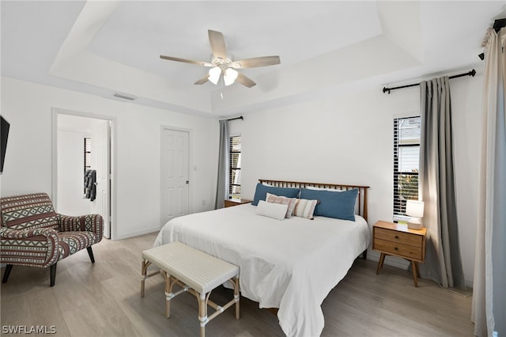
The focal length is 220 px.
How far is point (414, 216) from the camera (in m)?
2.648
